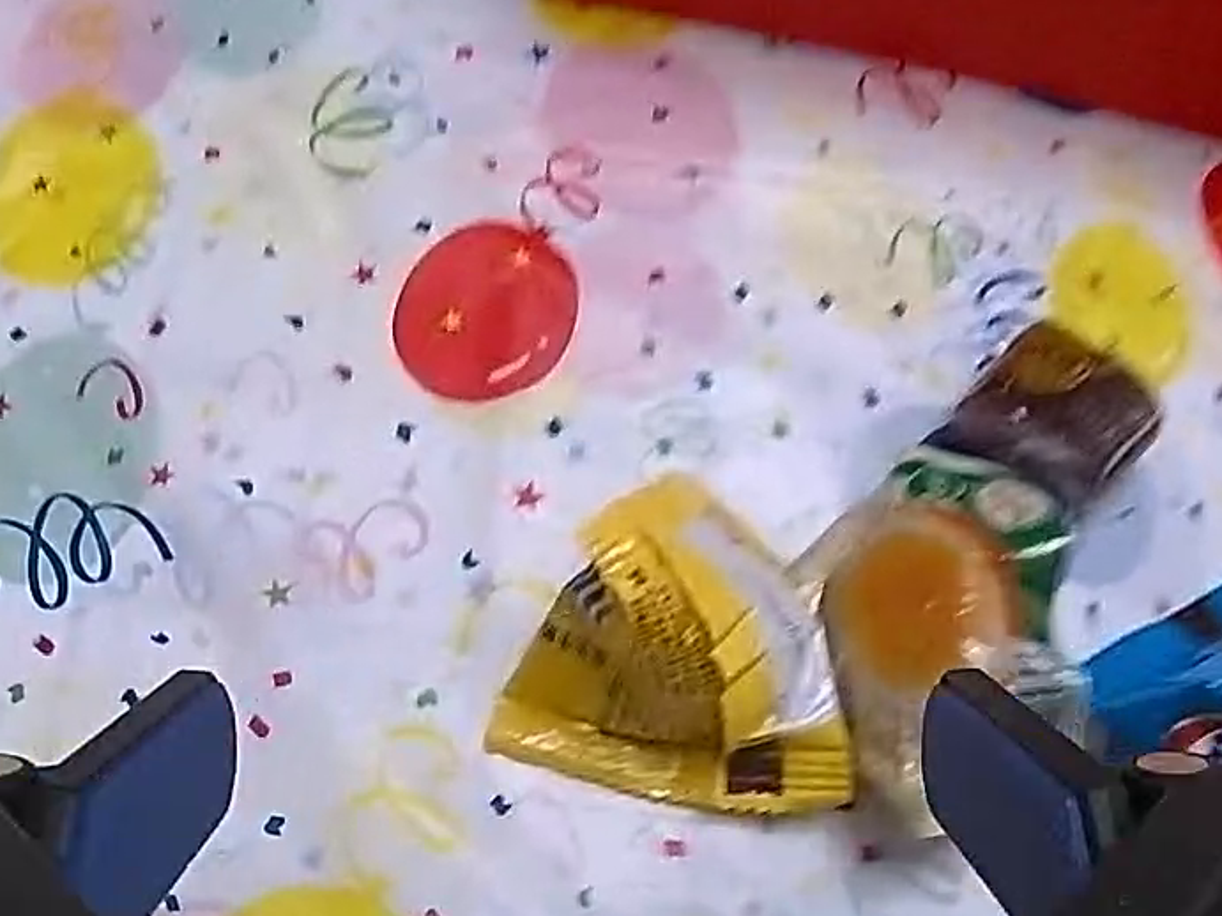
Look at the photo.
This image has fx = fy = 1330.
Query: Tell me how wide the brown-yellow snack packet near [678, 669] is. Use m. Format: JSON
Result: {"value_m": 0.050}
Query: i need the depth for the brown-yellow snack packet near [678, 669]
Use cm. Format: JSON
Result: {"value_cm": 20.6}
